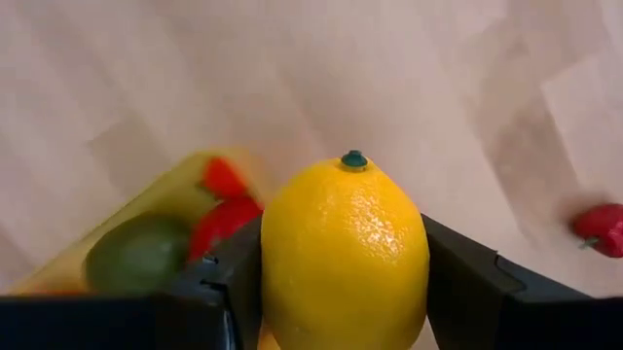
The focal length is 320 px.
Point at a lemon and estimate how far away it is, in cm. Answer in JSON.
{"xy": [345, 246], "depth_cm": 7.4}
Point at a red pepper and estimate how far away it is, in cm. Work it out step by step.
Position in the image: (598, 224)
Edge pixels: (597, 206), (597, 250)
Size in the image = 250 − 206 = 44 px
Physical size ≈ 3.1 cm
Depth = focal length × physical size ÷ size in the image = 320 × 3.1 ÷ 44 = 22.5 cm
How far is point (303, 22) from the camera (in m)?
0.198
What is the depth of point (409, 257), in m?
0.078
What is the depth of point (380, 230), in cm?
7.6
